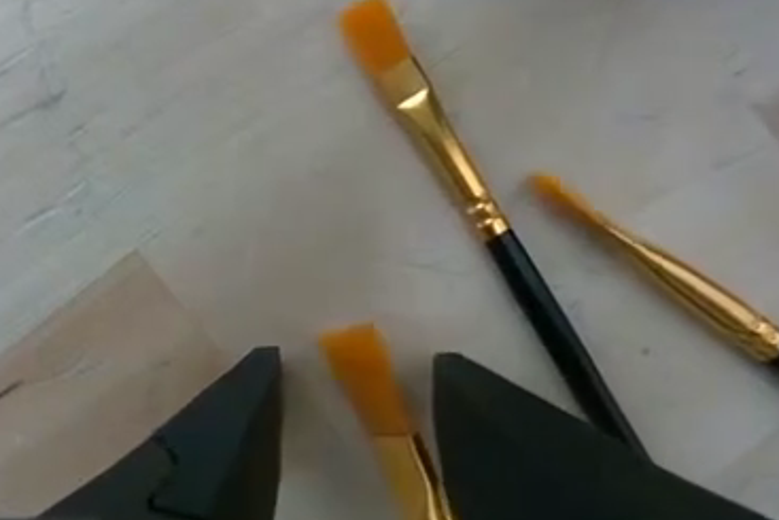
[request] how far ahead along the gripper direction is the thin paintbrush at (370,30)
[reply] 1.6 cm
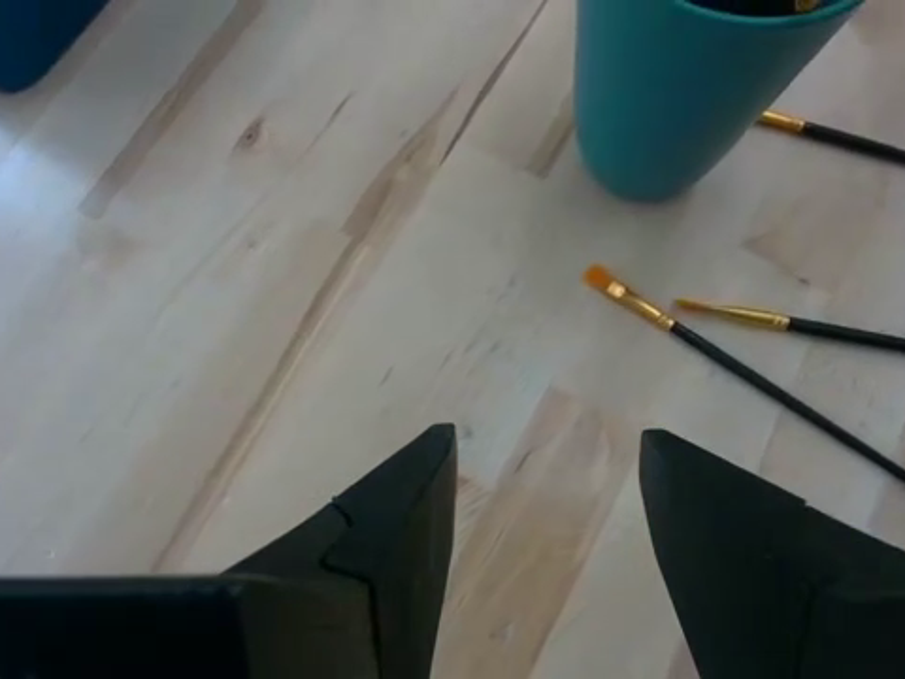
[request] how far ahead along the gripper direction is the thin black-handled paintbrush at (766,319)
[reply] 14.4 cm
